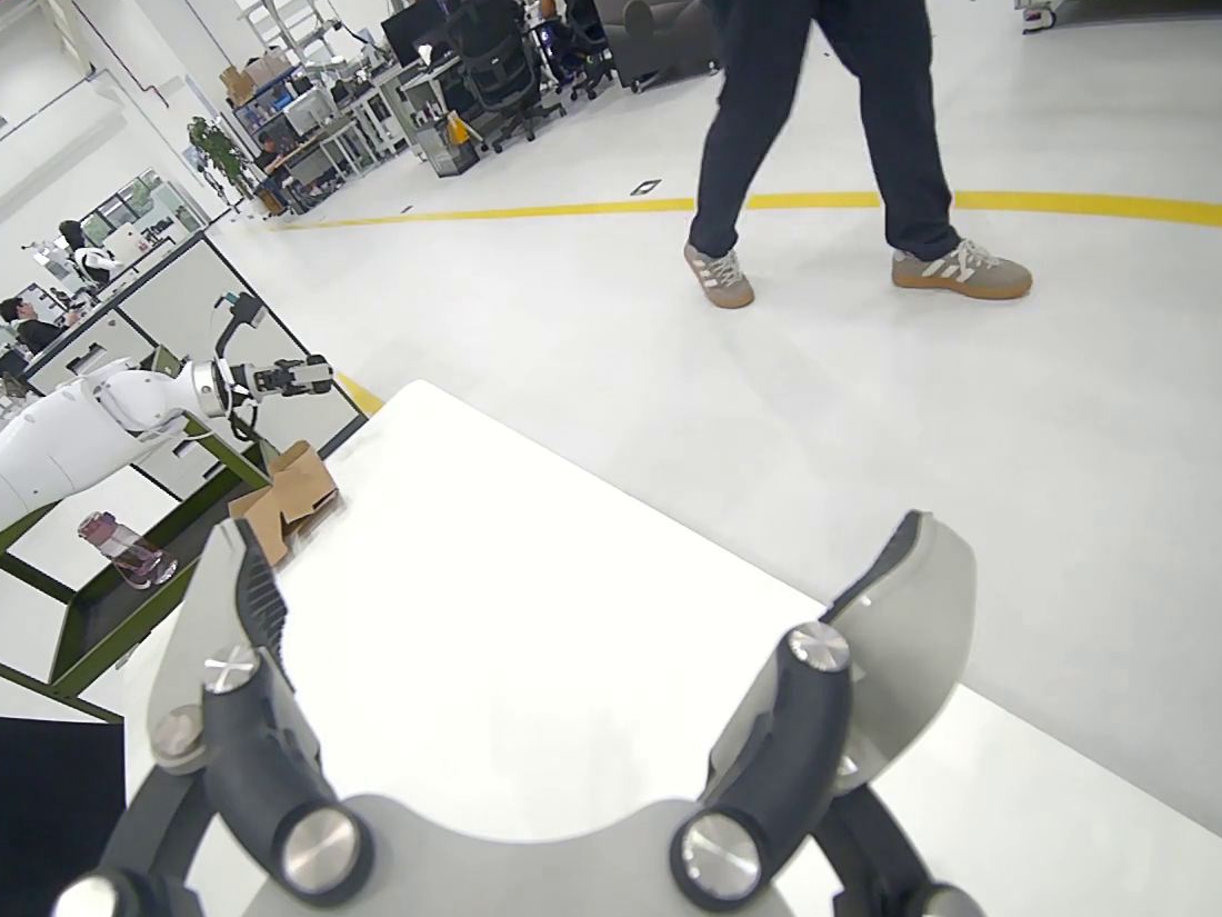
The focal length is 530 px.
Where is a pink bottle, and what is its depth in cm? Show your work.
Position in the image: (138, 559)
Opposite edges: (82, 524), (166, 581)
Span in the image = √((166 - 82)² + (581 - 524)²) = 102 px
True span ≈ 19.0 cm
Depth = focal length × true span / span in the image = 530 × 19.0 / 102 = 98.7 cm
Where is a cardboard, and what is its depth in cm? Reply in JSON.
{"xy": [300, 490], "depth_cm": 68.9}
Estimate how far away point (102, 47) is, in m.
4.986
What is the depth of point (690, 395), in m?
1.473
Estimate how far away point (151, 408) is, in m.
0.638
